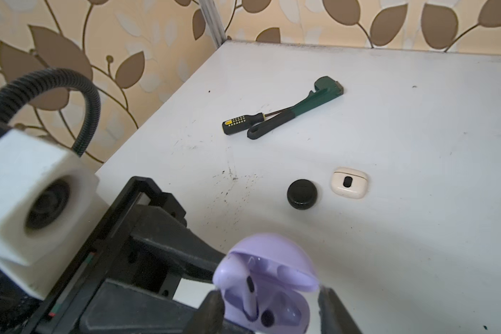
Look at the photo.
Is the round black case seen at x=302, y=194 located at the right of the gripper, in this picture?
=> yes
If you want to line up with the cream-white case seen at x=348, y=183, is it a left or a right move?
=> right
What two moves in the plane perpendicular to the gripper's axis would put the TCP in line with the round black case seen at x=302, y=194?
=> right: 55mm, down: 123mm
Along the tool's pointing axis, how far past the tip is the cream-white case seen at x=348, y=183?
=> about 255mm
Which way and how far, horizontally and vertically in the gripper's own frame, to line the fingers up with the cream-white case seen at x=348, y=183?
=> right: 123mm, down: 101mm
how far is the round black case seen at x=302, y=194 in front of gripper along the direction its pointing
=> about 259mm
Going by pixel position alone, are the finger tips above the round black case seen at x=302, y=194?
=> no
